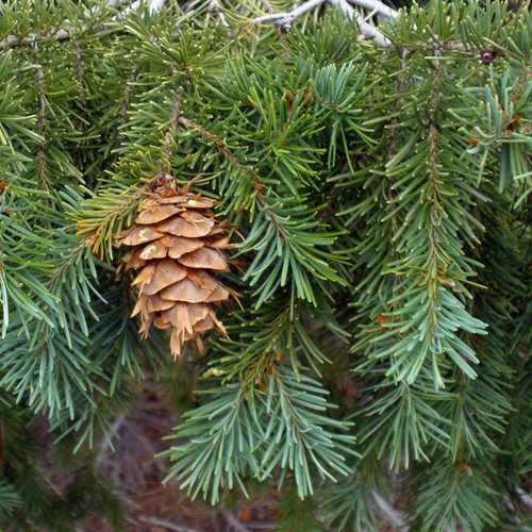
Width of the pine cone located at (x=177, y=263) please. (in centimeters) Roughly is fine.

4 centimeters

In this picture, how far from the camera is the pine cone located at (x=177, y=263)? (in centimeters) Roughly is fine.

42 centimeters

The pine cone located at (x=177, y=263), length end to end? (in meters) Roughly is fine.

0.07 meters

